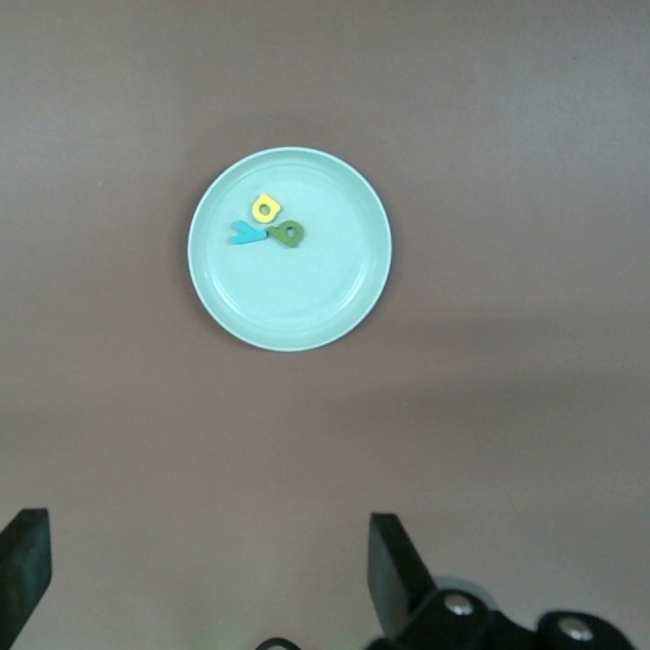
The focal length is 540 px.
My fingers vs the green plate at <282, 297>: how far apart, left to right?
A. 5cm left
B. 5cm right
B
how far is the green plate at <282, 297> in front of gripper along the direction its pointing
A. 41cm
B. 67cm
A
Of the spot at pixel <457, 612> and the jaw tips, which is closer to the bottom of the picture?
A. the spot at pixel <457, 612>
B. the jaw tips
A
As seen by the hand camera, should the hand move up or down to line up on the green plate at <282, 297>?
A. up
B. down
A
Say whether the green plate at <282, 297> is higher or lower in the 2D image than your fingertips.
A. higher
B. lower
A
